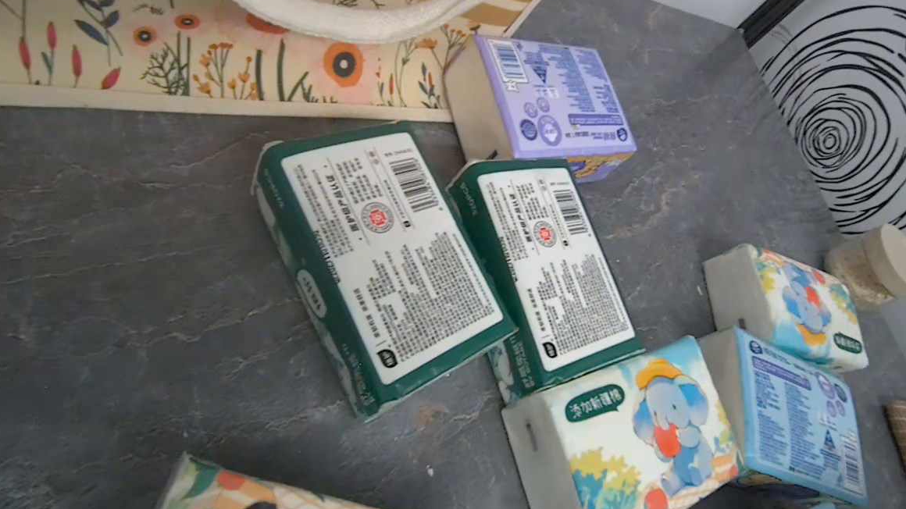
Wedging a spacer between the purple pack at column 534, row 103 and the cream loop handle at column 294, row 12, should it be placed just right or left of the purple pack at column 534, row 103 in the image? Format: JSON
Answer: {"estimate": "left"}
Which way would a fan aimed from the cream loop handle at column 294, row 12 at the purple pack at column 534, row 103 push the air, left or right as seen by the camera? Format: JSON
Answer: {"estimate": "right"}
